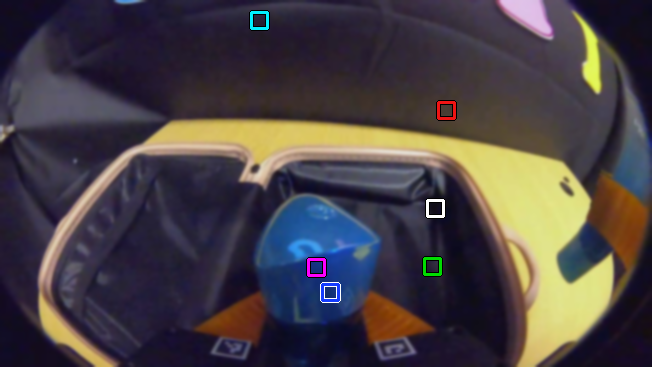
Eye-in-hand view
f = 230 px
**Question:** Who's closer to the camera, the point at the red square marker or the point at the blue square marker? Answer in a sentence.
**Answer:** When the point at the red square marker and the point at the blue square marker are compared by distance to the camera, the closer is the point at the blue square marker.

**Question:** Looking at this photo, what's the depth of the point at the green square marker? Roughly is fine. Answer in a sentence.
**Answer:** The distance from the camera to the point at the green square marker comes out to 199 mm.

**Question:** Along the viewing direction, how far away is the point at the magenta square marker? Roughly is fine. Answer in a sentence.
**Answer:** From where the picture was taken, the point at the magenta square marker is about 76 mm away.

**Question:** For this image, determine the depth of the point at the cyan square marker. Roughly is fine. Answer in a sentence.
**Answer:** From where the picture was taken, the point at the cyan square marker is about 200 mm away.

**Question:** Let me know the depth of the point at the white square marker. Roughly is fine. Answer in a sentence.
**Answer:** Measured from the camera, the point at the white square marker is 246 mm away.

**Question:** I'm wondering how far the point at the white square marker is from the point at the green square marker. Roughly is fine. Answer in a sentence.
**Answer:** The 3D distance between the point at the green square marker and the point at the white square marker comes to 80 mm.

